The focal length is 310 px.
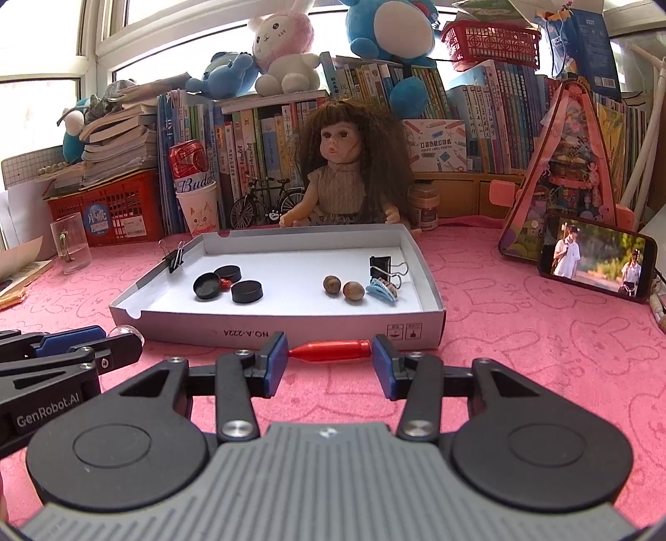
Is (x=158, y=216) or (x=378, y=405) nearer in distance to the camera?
(x=378, y=405)

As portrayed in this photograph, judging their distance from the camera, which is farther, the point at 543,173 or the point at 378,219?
the point at 378,219

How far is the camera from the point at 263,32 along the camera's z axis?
530 mm

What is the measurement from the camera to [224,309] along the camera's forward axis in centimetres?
30.1

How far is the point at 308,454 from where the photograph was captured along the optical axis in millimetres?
50

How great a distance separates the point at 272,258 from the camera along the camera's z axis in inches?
16.60

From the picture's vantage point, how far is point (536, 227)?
0.34 meters

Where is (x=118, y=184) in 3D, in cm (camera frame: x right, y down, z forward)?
(-44.6, -17.2, 53.0)

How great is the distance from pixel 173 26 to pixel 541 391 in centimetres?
100.0

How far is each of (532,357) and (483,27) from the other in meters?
0.61

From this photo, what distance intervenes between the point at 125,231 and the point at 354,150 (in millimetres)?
517

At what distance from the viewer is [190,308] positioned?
306 millimetres

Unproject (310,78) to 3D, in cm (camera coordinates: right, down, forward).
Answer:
(-3.8, -36.8, 53.3)

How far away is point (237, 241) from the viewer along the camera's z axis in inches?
17.63

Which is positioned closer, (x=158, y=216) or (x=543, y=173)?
(x=543, y=173)

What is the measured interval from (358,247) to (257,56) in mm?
494

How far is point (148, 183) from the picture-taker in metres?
0.54
